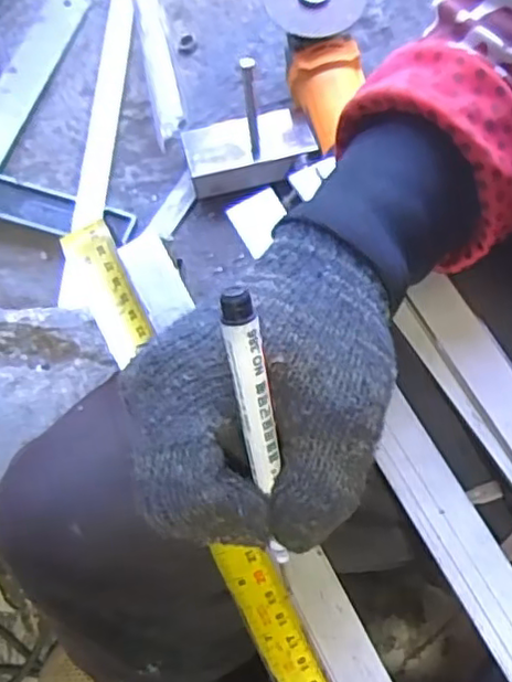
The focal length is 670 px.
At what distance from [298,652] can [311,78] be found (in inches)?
21.63

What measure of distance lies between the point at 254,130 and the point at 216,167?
1.84 inches

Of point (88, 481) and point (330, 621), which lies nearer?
point (330, 621)

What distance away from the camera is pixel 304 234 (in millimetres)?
257

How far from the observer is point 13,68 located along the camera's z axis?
763 mm

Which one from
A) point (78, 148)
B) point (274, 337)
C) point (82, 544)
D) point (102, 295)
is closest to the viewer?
point (274, 337)

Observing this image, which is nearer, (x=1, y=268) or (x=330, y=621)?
(x=330, y=621)

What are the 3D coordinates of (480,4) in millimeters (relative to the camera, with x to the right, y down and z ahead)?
(89, -129, 287)

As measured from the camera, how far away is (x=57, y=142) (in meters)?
0.736

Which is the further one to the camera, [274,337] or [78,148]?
[78,148]

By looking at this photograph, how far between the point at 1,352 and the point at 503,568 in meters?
0.394

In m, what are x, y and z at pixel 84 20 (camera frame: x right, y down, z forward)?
(-0.182, -0.335, 0.811)

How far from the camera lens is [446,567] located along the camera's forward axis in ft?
0.851

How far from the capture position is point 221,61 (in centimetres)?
77.0

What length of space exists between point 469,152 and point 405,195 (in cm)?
2.9

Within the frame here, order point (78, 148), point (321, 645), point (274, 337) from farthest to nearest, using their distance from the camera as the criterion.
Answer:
1. point (78, 148)
2. point (321, 645)
3. point (274, 337)

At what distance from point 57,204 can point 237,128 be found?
185 mm

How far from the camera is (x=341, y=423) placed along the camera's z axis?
0.215m

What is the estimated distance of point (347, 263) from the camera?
24.9 centimetres

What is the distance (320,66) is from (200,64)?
0.160 meters

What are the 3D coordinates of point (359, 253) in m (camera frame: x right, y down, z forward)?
(0.038, -0.030, 0.251)

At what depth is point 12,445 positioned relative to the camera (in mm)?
471

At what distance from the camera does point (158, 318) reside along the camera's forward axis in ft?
1.092
